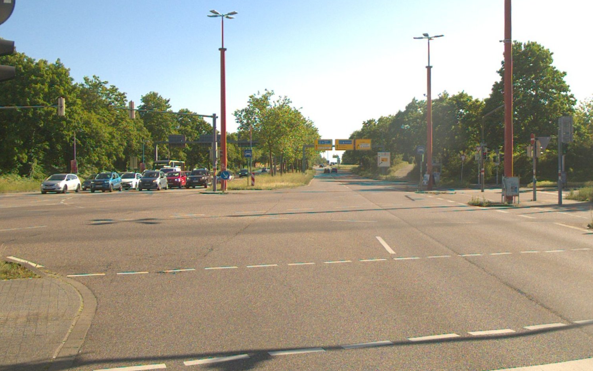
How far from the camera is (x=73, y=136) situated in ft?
244

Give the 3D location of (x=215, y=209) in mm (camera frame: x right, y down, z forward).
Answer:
(-3208, 909, 25631)

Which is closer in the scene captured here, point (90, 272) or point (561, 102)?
point (90, 272)

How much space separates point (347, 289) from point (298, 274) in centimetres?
145

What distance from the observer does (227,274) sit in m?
9.92

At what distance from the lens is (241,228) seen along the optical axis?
17.0m

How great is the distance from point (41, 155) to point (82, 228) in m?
56.1

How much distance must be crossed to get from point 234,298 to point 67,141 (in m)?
70.1

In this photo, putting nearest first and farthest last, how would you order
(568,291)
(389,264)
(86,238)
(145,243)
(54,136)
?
(568,291) < (389,264) < (145,243) < (86,238) < (54,136)

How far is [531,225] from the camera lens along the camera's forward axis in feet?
59.9

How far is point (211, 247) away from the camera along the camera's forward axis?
13.0m

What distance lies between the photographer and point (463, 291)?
845cm

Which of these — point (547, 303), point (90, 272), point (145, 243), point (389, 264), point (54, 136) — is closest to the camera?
point (547, 303)

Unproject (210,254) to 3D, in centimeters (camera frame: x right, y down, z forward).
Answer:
(-163, 124, 1224)

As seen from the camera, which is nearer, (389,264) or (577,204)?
(389,264)

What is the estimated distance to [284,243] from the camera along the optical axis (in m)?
13.8

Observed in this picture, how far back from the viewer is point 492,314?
280 inches

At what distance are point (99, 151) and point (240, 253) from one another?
68851mm

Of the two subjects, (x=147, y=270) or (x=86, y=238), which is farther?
(x=86, y=238)

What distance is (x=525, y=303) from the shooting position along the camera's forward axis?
25.1 feet

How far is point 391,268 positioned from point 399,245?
315cm

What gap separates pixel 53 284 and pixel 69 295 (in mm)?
937

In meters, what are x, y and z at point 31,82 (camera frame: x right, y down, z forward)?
(-26.43, -9.80, 64.73)
